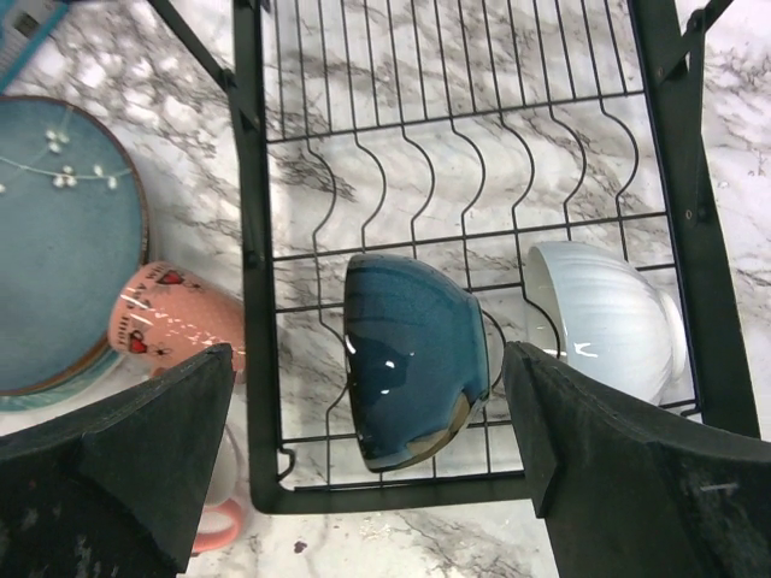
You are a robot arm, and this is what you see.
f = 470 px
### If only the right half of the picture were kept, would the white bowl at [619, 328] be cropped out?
no

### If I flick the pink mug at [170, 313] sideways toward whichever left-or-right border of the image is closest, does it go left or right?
left

